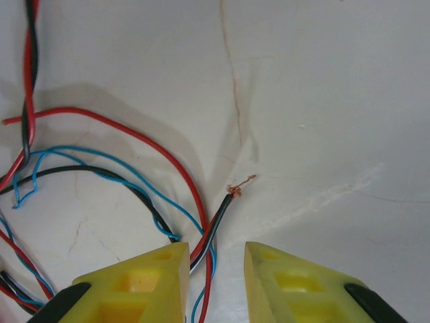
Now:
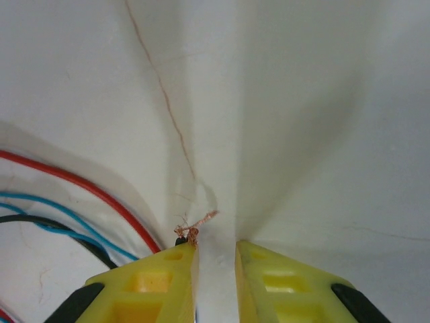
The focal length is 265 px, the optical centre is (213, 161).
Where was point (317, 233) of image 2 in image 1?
[325, 193]
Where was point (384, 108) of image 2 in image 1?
[380, 106]
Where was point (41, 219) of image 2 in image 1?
[101, 169]
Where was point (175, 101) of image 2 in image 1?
[242, 87]
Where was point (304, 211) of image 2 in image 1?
[319, 175]
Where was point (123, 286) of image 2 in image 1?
on the gripper
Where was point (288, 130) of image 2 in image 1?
[317, 115]
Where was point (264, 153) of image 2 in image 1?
[298, 130]
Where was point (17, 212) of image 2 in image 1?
[78, 163]
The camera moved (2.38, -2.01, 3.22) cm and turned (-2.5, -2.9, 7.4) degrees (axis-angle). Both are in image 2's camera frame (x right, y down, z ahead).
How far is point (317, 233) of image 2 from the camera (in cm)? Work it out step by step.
Match in image 1: (325, 193)
Lens distortion: small
Without the rotation = (325, 193) rotated by (2.5, 2.9, -7.4) degrees = (343, 166)
Shift in y = 166 - 233 = -67 px
Pixels from centre = 166 - 161 = 5 px
Depth = (focal length * move down - pixels from centre * move ahead) / shift = (265 * (-2.01) - 5 * 3.22) / (-67) = (-532.65 - 16.1) / (-67) = -548.75 / (-67) = 8.2 cm
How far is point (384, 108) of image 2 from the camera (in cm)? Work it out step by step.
Match in image 1: (380, 106)
Lens distortion: small
Without the rotation = (380, 106) rotated by (2.5, 2.9, -7.4) degrees = (392, 69)
Shift in y = 69 - 108 = -39 px
Pixels from centre = 69 - 161 = -92 px
Depth = (focal length * move down - pixels from centre * move ahead) / shift = (265 * (-2.01) - (-92) * 3.22) / (-39) = (-532.65 - (-296.24)) / (-39) = -236.41 / (-39) = 6.1 cm
